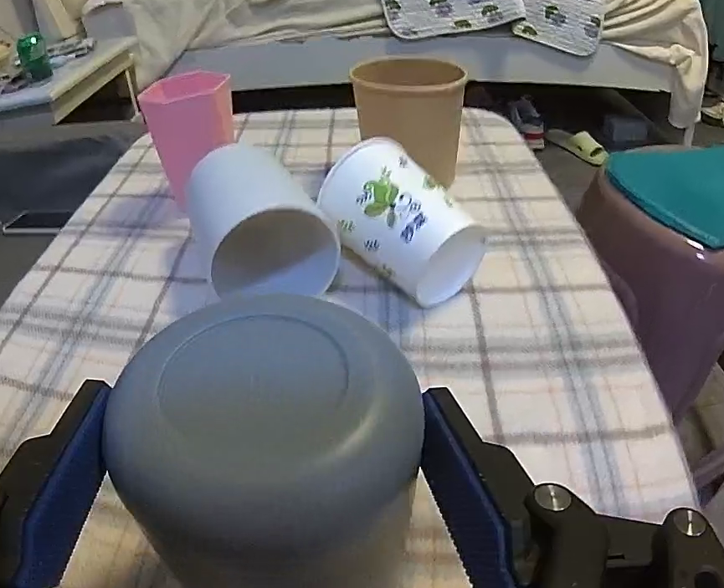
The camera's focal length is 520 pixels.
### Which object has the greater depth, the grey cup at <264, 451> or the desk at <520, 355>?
the desk

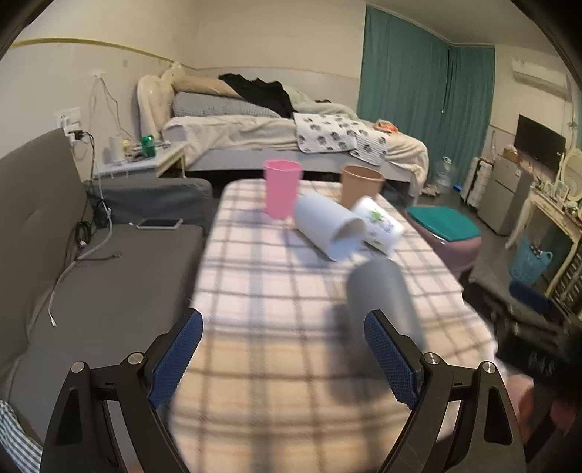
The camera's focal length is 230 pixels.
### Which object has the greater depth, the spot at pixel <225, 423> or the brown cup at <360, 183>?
the brown cup at <360, 183>

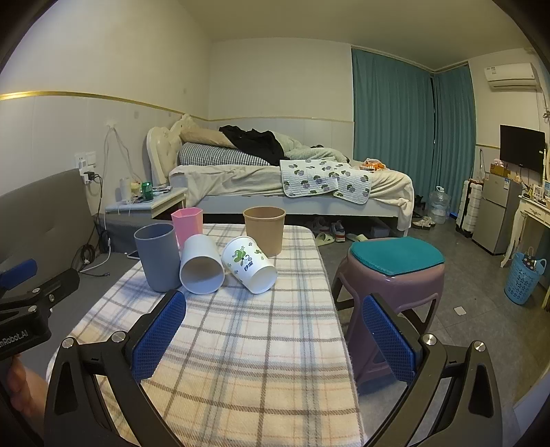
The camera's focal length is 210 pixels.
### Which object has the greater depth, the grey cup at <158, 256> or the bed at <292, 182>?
the bed

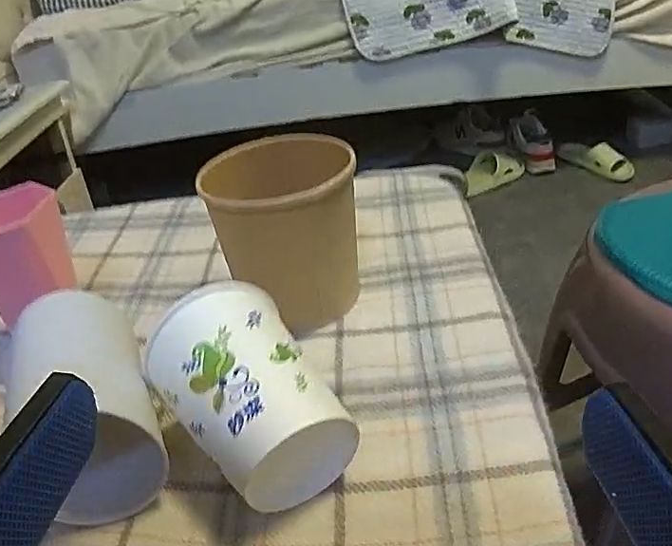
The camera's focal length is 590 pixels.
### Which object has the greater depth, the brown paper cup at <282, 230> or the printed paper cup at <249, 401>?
the brown paper cup

